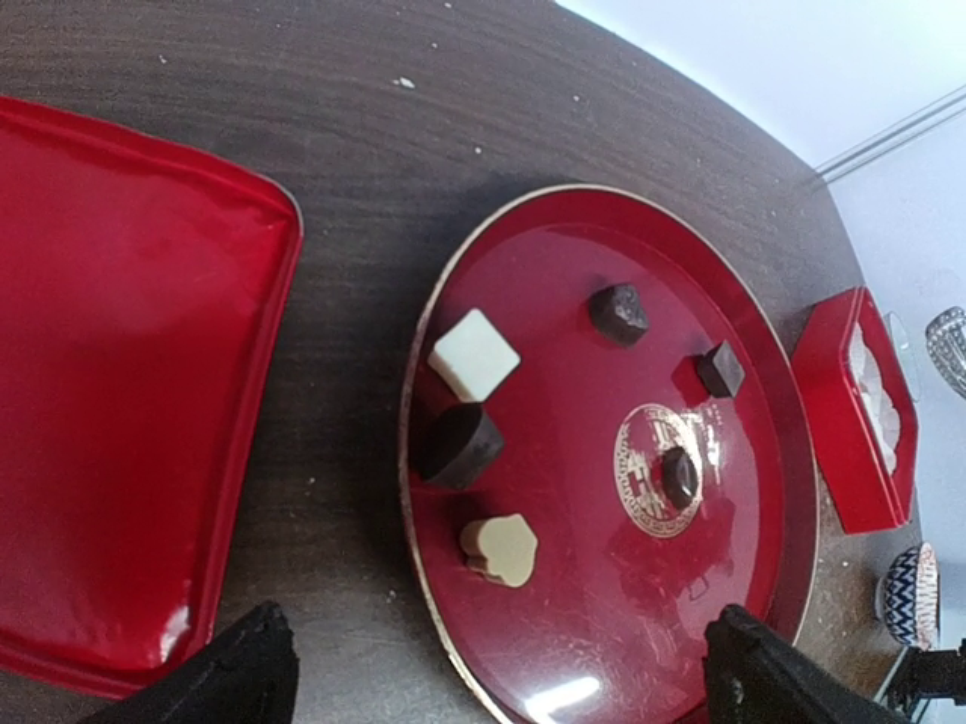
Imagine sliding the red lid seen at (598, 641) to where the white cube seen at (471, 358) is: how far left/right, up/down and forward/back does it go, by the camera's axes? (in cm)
Left 5.5 cm; up 12.5 cm; back 1.6 cm.
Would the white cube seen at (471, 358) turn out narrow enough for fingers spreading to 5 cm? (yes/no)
Yes.
